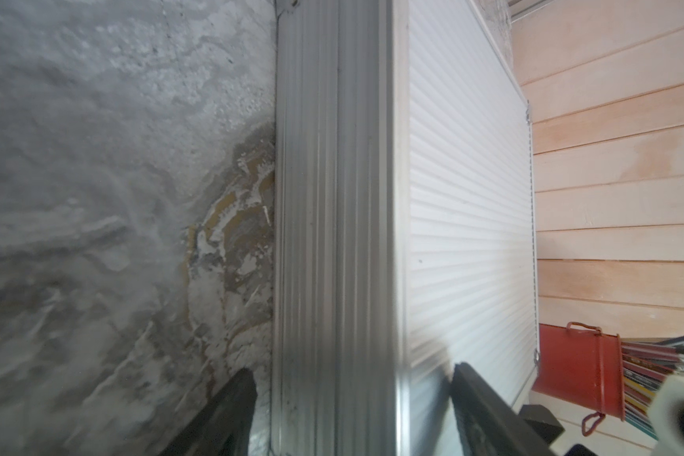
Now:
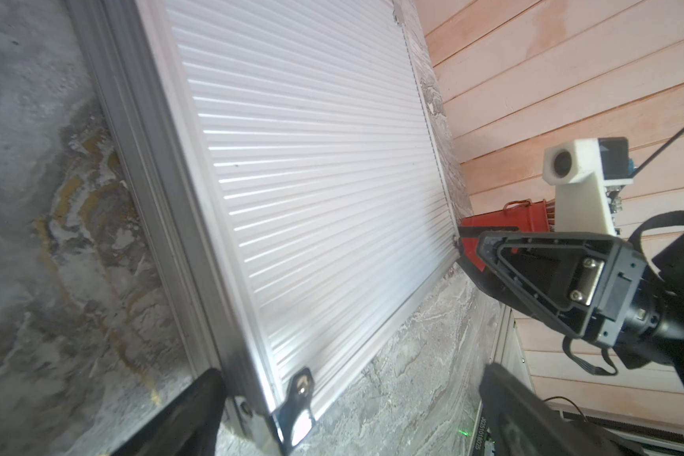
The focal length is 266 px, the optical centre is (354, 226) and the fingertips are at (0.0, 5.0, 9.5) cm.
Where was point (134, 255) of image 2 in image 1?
[251, 284]
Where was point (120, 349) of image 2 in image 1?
[209, 386]
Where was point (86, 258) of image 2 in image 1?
[214, 277]
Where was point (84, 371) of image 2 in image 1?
[173, 402]
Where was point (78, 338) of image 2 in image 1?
[180, 362]
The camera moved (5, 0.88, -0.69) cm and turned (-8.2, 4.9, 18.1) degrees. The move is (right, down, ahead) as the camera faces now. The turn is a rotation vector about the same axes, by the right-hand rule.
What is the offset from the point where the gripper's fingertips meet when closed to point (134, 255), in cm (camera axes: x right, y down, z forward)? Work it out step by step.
Same point in image 1: (251, 284)
Lens distortion: small
Corrected for the turn = (251, 284) rotated by (8.2, -4.9, -18.1) degrees = (245, 280)
Disparity in x = 245 - 134 = 111 px
Pixels from centre = 245 - 354 = -109 px
Depth = (focal length · move right - pixels from centre · move ahead) / disparity = (266 · 5 - (-109) · (-0.69)) / 111 = (1330 - 75.21) / 111 = 1254.79 / 111 = 11.3 cm
Right of the camera = (x - centre x) · depth / focal length = (134 - 354) · 11.3 / 266 = -9.3 cm
Down from the camera = (y - centre y) · depth / focal length = (255 - 226) · 11.3 / 266 = 1.2 cm
Offset = (right, down, depth) - fingertips = (-9.3, 1.2, 11.3) - (0.0, 5.0, 9.5) = (-9.3, -3.8, 1.8) cm
Between the fingers? no
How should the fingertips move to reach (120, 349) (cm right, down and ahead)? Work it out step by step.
Same point in image 1: (209, 386)
Lens distortion: small
Corrected for the turn = (209, 386) rotated by (8.2, -4.9, -18.1) degrees = (242, 381)
Disparity in x = 242 - 120 = 122 px
Pixels from centre = 242 - 354 = -112 px
Depth = (focal length · move right - pixels from centre · move ahead) / disparity = (266 · 5 - (-112) · (-0.69)) / 122 = (1330 - 77.28) / 122 = 1252.72 / 122 = 10.3 cm
Right of the camera ≈ -9.1 cm
Down from the camera ≈ 4.4 cm
Offset = (right, down, depth) - fingertips = (-9.1, 4.4, 10.3) - (0.0, 5.0, 9.5) = (-9.1, -0.6, 0.8) cm
Between the fingers? no
